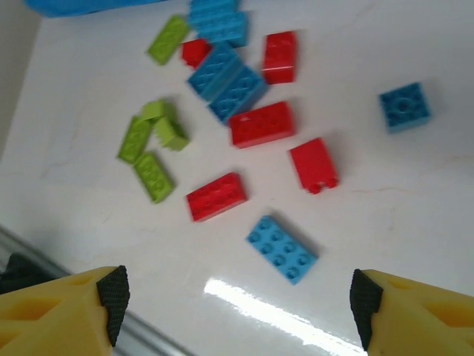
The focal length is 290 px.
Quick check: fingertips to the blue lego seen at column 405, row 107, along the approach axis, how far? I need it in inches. Approx. 6.8 in.
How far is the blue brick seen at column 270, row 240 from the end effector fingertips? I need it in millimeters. The blue brick seen at column 270, row 240 is 187 mm away.
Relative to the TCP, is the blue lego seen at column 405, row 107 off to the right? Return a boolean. true
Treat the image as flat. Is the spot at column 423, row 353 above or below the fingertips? In the image, the spot at column 423, row 353 is below the fingertips.
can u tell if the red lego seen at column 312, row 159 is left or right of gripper Going by the photo, right.
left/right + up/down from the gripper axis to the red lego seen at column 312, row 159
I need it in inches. You'd move 2.5 in right and 1.1 in down.
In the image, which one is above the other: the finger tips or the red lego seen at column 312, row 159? The red lego seen at column 312, row 159 appears above the finger tips in the image.
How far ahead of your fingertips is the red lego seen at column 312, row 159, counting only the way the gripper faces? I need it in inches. 6.6 in more.
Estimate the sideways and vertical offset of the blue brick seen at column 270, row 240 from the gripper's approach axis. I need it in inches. Move 1.2 in right and 4.1 in down.
